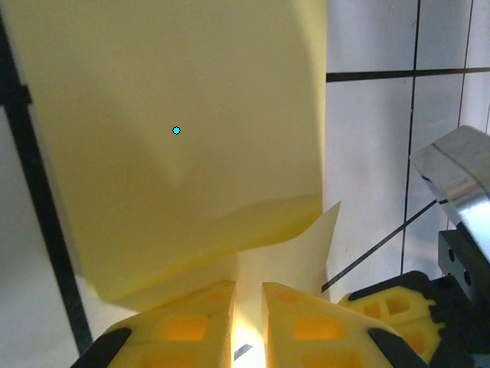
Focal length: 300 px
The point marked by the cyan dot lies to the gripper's left.
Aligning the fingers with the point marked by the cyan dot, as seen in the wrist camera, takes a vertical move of 5 centimetres up.
